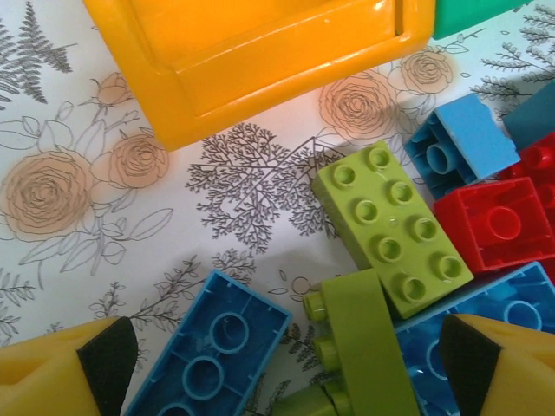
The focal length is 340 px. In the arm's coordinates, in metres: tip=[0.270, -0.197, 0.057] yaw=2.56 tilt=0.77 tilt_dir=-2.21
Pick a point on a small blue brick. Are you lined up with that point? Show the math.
Small blue brick: pixel (519, 296)
Spot straight below the gripper: (283, 330)
Gap right in the picture: about 0.090 m
Gap up in the picture: about 0.010 m
Picture right, in the arm's axes = (cos(yaw), sin(yaw)) = (cos(2.56), sin(2.56)) = (-0.836, 0.549)
Picture up, in the arm's axes = (-sin(yaw), cos(yaw)) = (-0.549, -0.836)
Move = gap right * picture right + gap up * picture up = 0.090 * (-0.836, 0.549) + 0.010 * (-0.549, -0.836) = (-0.081, 0.041) m
Goal = tip + move = (0.270, -0.197) + (-0.081, 0.041) = (0.189, -0.156) m
Length of the move = sqrt((-0.081)^2 + 0.041^2) = 0.091 m
Lined up (within 0.02 m)? 0.091 >= 0.02, so no
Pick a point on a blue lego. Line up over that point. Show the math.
Blue lego: pixel (205, 374)
Spot straight below the gripper: (283, 330)
Gap right in the picture: about -0.026 m
Gap up in the picture: about -0.015 m
Picture right, in the arm's axes = (cos(yaw), sin(yaw)) = (cos(2.56), sin(2.56)) = (-0.836, 0.549)
Picture up, in the arm's axes = (-sin(yaw), cos(yaw)) = (-0.549, -0.836)
Move = gap right * picture right + gap up * picture up = -0.026 * (-0.836, 0.549) + (-0.015) * (-0.549, -0.836) = (0.030, -0.002) m
Goal = tip + move = (0.270, -0.197) + (0.030, -0.002) = (0.300, -0.199) m
Length of the move = sqrt(0.030^2 + (-0.002)^2) = 0.030 m
Lined up before moving (within 0.02 m)? 0.030 >= 0.02, so no
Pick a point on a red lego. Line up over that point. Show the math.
Red lego: pixel (496, 224)
Spot straight below the gripper: (283, 330)
Gap right in the picture: about 0.082 m
Gap up in the picture: about 0.037 m
Picture right, in the arm's axes = (cos(yaw), sin(yaw)) = (cos(2.56), sin(2.56)) = (-0.836, 0.549)
Picture up, in the arm's axes = (-sin(yaw), cos(yaw)) = (-0.549, -0.836)
Move = gap right * picture right + gap up * picture up = 0.082 * (-0.836, 0.549) + 0.037 * (-0.549, -0.836) = (-0.089, 0.014) m
Goal = tip + move = (0.270, -0.197) + (-0.089, 0.014) = (0.181, -0.183) m
Length of the move = sqrt((-0.089)^2 + 0.014^2) = 0.090 m
Lined up before moving (within 0.02 m)? 0.090 >= 0.02, so no
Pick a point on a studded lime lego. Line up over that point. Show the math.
Studded lime lego: pixel (390, 231)
Spot straight below the gripper: (283, 330)
Gap right in the picture: about 0.041 m
Gap up in the picture: about 0.034 m
Picture right, in the arm's axes = (cos(yaw), sin(yaw)) = (cos(2.56), sin(2.56)) = (-0.836, 0.549)
Picture up, in the arm's axes = (-sin(yaw), cos(yaw)) = (-0.549, -0.836)
Move = gap right * picture right + gap up * picture up = 0.041 * (-0.836, 0.549) + 0.034 * (-0.549, -0.836) = (-0.053, -0.006) m
Goal = tip + move = (0.270, -0.197) + (-0.053, -0.006) = (0.217, -0.203) m
Length of the move = sqrt((-0.053)^2 + (-0.006)^2) = 0.053 m
Lined up before moving (within 0.02 m)? 0.053 >= 0.02, so no
